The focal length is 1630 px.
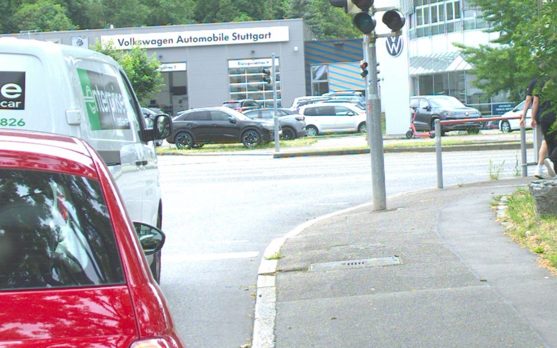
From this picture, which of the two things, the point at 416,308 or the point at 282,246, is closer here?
the point at 416,308

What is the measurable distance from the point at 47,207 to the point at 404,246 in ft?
32.9

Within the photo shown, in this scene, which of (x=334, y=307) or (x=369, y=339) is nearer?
(x=369, y=339)

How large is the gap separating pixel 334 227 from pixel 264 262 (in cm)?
311

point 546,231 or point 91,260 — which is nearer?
point 91,260

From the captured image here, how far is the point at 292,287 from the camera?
12656 mm

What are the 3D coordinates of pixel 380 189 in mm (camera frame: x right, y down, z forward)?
(1575, 236, 25196)

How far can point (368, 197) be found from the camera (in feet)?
77.0

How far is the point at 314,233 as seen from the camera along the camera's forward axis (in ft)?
60.1

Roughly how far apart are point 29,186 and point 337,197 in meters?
19.1

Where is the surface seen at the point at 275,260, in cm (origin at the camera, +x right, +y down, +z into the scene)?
(-3, 78, 1472)

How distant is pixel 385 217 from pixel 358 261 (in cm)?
515

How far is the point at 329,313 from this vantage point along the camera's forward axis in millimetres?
11086

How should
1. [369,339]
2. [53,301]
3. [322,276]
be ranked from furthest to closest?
[322,276] > [369,339] > [53,301]

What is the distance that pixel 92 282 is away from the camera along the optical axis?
14.2 ft

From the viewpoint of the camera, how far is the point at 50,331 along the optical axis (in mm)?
4236

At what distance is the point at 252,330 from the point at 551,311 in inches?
82.4

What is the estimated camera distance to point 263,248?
55.8 feet

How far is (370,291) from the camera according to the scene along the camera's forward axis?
39.7 ft

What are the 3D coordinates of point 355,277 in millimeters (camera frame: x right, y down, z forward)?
(610, 819, 12938)

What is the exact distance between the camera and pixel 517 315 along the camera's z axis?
10440 millimetres

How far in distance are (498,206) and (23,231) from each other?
48.6 feet

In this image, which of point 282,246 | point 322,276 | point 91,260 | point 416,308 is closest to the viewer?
point 91,260
